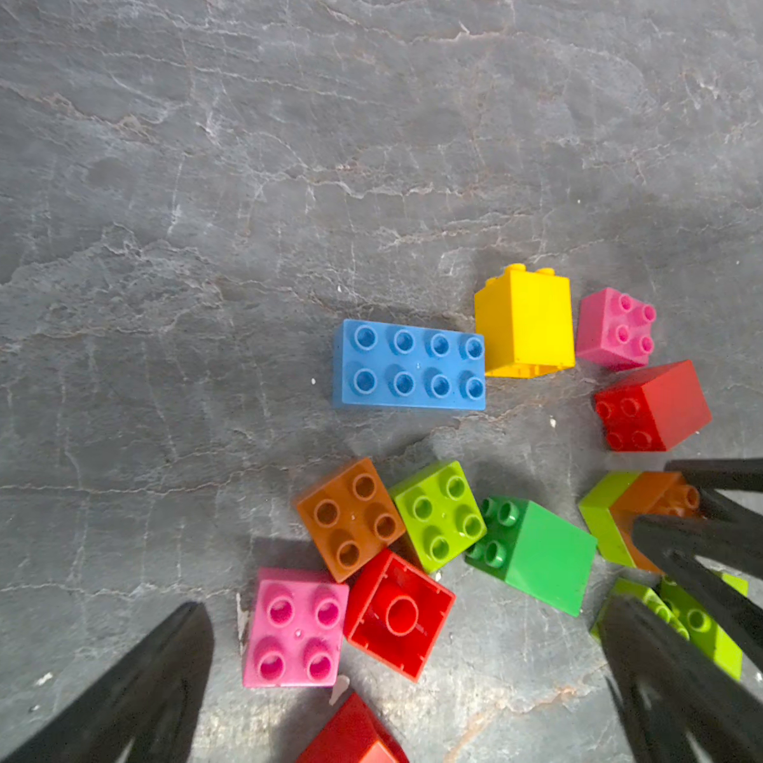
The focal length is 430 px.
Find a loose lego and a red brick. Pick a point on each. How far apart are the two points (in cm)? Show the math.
Loose lego: at (440, 514), depth ≈ 17.1 cm
Red brick: at (400, 615), depth ≈ 16.1 cm
Difference across the image ≈ 3.6 cm
Depth difference = 17.1 − 16.1 = 1.0 cm
Distance = √(difference across the image² + depth difference²) = √(3.6² + 1.0²) = 3.7 cm
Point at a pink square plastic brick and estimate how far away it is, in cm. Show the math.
Pixel: (295, 627)
Edges: (250, 625), (343, 639)
Span in pixels = √((343 − 250)² + (639 − 625)²) = 94 px
Real span ≈ 3.2 cm
Depth = focal length × real span ÷ span in pixels = 430 × 3.2 ÷ 94 = 14.6 cm
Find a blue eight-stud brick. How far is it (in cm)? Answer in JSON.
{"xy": [408, 365], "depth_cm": 17.4}
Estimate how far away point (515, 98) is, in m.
0.239
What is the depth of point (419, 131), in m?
0.213
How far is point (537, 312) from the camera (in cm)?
18.6
